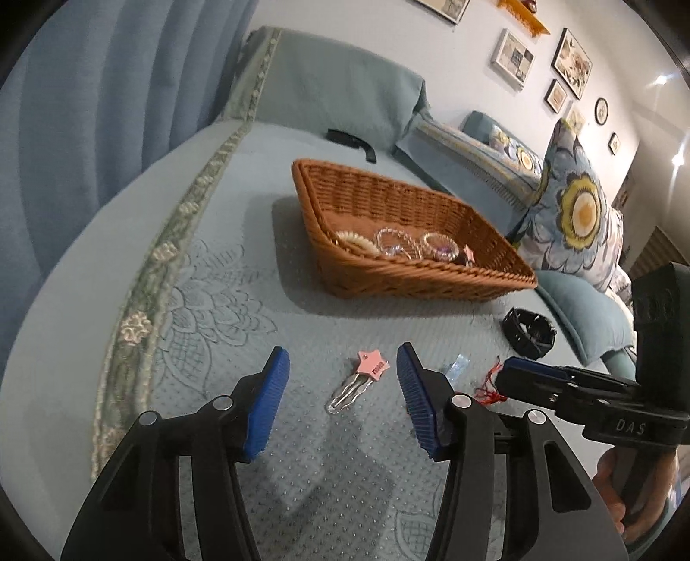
* **the pink star hair clip at (x=360, y=380) camera depth:** 6.6 inches
* **3D dist the pink star hair clip at (x=360, y=380) to the spot at (x=434, y=367):** 2.7 inches
* **the spot at (x=469, y=491)/the spot at (x=333, y=131) closer to camera:** the spot at (x=469, y=491)
* **distance the spot at (x=437, y=487) to the spot at (x=378, y=72):** 49.8 inches
* **distance camera to the spot at (x=378, y=72):** 33.5 inches
* **the spot at (x=436, y=164) to the spot at (x=333, y=131) straight line:** 15.7 inches
* **which nearer the spot at (x=436, y=164) vs the spot at (x=434, y=367):** the spot at (x=434, y=367)
* **the spot at (x=437, y=487) distance from viewpoint:** 4.8 inches
